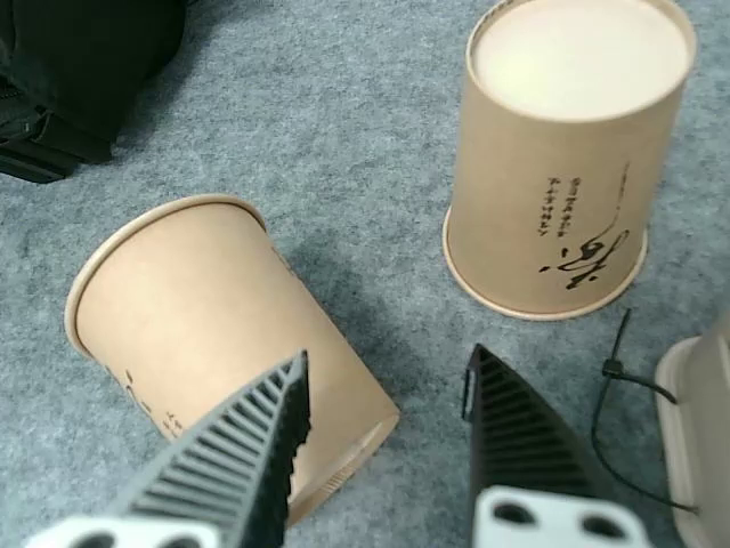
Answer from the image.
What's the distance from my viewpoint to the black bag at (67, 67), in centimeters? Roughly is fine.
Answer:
roughly 25 centimeters
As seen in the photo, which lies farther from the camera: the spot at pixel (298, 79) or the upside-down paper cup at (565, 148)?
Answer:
the spot at pixel (298, 79)
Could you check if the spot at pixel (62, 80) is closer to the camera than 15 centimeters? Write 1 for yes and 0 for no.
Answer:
0
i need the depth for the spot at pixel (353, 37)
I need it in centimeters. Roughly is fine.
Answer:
roughly 27 centimeters
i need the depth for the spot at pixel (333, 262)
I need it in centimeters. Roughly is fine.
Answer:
roughly 21 centimeters
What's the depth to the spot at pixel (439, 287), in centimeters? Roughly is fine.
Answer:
roughly 20 centimeters
